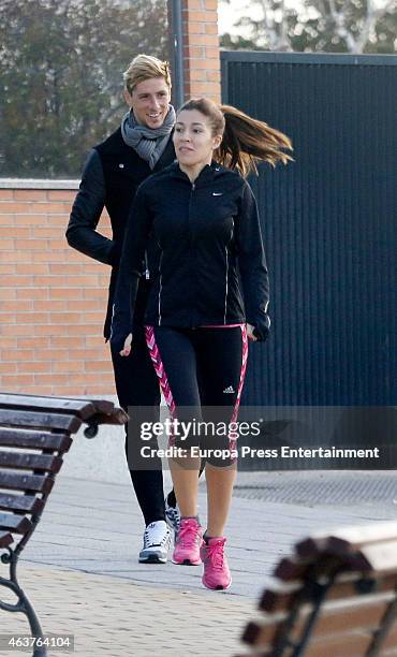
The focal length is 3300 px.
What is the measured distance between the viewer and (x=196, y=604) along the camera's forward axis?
12.2m

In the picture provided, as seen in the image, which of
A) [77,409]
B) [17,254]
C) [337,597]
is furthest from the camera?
[17,254]

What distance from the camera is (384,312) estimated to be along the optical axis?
867 inches

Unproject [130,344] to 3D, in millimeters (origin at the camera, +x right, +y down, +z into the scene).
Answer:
(-283, 65, 13699)

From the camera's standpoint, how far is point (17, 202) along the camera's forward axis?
67.8 feet

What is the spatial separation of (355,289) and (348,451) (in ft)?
3.53

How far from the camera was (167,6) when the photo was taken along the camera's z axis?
21.2 m

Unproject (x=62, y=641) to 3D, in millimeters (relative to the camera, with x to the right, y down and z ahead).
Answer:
(-440, 1014, 10708)

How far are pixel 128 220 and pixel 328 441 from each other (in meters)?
8.12

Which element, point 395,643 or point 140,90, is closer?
point 395,643

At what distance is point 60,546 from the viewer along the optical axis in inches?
597

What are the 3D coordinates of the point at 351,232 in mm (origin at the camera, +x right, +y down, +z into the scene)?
(1011, -635, 21821)

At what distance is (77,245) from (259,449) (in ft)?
23.3

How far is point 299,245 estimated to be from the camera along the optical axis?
2163 centimetres

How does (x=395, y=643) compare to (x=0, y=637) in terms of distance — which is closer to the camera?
(x=395, y=643)

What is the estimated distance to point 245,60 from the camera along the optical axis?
21.3 metres

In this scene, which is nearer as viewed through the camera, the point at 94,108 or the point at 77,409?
the point at 77,409

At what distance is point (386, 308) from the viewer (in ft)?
72.3

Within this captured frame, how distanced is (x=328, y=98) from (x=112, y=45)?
1542 millimetres

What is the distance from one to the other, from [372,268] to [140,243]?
8.49 meters

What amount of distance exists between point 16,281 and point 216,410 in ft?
24.9

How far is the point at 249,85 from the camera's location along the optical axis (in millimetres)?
21385

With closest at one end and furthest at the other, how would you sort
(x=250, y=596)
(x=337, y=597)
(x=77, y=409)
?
(x=337, y=597) < (x=77, y=409) < (x=250, y=596)
